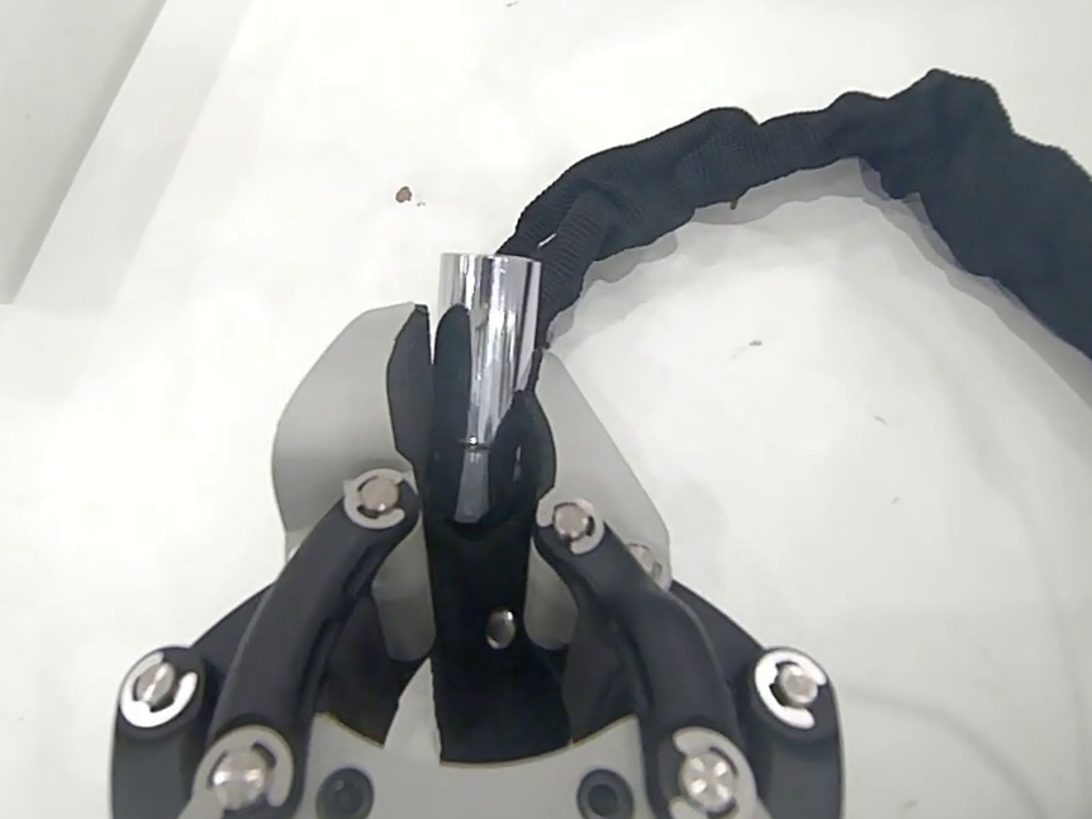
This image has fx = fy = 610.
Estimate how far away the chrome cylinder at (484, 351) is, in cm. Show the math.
True size ~ 5.0 cm
Edge pixels: (472, 521), (491, 255)
Size in pixels = sqrt((491 - 472)**2 + (521 - 255)**2) = 267 px
Depth = focal length * true size / size in pixels = 610 * 5.0 / 267 = 11.4 cm
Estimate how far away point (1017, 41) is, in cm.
16.7
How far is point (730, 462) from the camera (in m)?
0.133
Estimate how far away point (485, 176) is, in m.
0.165
